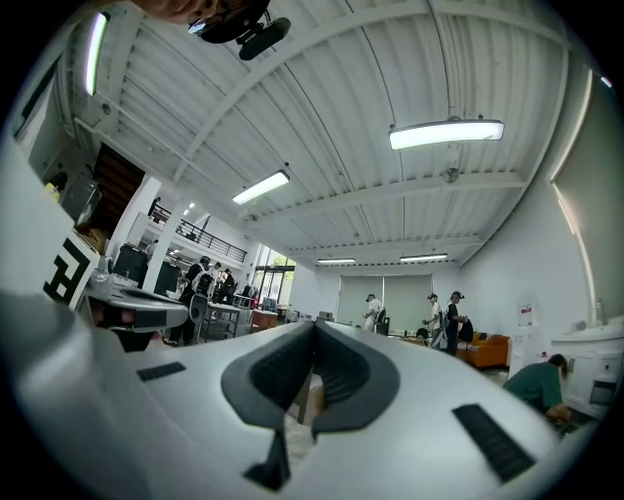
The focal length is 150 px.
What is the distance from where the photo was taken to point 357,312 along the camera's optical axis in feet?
15.69

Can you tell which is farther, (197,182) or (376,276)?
(376,276)

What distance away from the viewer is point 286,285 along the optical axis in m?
5.47

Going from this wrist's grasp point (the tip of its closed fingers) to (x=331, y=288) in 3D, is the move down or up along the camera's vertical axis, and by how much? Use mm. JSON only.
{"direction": "down", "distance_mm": 1372}

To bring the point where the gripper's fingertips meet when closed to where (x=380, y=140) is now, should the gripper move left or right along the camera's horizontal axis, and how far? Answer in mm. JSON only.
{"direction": "right", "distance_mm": 741}

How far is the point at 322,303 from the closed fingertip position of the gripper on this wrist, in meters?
5.41

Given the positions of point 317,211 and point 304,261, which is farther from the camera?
point 304,261

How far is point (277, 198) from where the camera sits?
8.631 feet

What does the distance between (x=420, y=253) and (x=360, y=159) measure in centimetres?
336.7

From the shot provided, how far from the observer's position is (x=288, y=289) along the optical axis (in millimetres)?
5496

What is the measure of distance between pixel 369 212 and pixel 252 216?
2.26 m

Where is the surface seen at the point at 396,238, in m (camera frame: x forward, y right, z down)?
(3.338, 1.970, -0.264)

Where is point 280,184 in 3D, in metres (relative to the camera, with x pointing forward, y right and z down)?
(1.847, -0.482, -0.880)

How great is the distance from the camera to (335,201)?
2.30 m

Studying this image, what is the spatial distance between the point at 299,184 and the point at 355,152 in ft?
3.26

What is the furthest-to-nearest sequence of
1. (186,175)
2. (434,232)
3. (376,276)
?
(376,276) → (434,232) → (186,175)

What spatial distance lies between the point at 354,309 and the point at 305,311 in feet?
5.92

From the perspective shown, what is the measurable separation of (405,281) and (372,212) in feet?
10.57

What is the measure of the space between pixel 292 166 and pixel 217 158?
1.22 m

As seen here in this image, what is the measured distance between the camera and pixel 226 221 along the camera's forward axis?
126.31 inches

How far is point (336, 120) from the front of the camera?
4.107ft

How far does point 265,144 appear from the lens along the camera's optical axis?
1.60 meters

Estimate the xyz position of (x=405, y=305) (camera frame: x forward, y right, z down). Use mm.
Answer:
(4238, 2933, 1837)

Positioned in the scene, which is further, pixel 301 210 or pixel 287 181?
pixel 301 210

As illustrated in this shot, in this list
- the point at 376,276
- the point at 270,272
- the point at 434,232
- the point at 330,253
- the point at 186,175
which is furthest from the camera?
the point at 270,272

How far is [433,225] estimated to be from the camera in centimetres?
254.8

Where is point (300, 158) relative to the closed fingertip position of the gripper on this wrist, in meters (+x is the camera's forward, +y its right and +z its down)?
(1.675, -0.200, -1.273)
